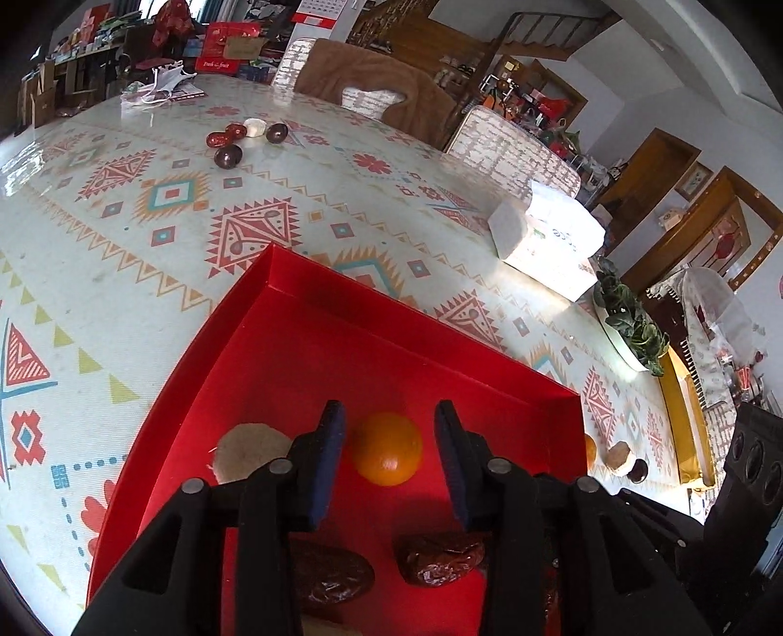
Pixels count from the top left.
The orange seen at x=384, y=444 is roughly 1.2 inches across.
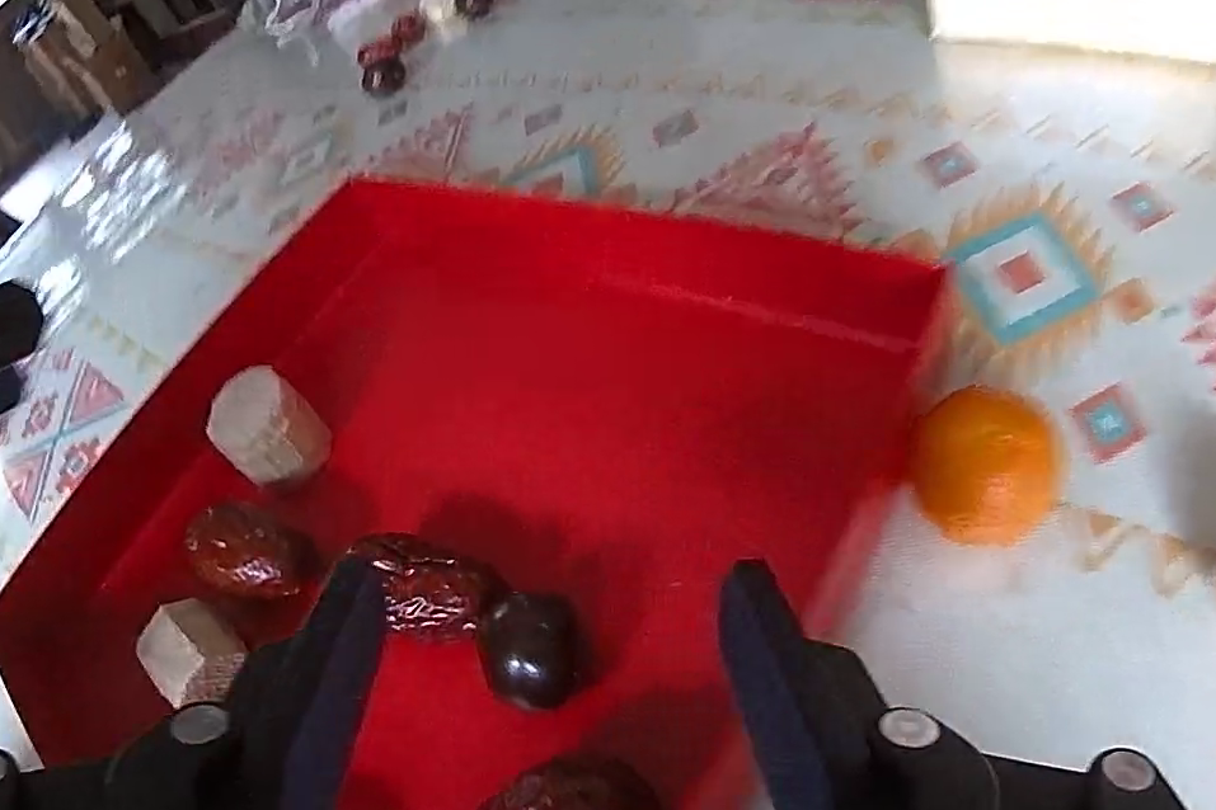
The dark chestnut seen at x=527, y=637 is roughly 0.9 inches across.
